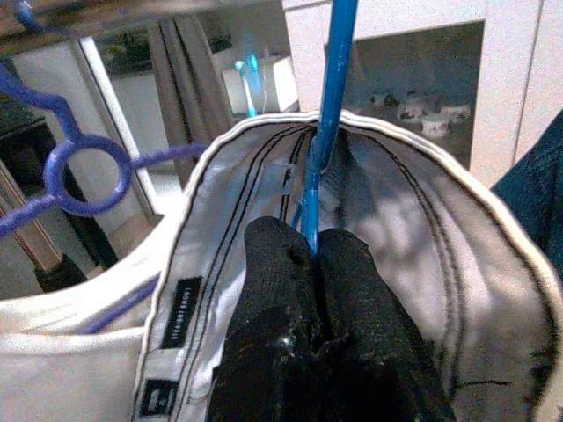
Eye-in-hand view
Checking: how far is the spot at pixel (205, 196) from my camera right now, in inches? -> Roughly 5 inches
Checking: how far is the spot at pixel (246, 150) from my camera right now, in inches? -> Roughly 5 inches
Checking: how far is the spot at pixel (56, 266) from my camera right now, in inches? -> Roughly 10 inches
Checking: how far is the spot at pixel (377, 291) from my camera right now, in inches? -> Roughly 3 inches
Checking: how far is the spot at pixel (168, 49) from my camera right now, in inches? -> Roughly 36 inches
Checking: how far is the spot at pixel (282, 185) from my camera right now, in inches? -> Roughly 5 inches
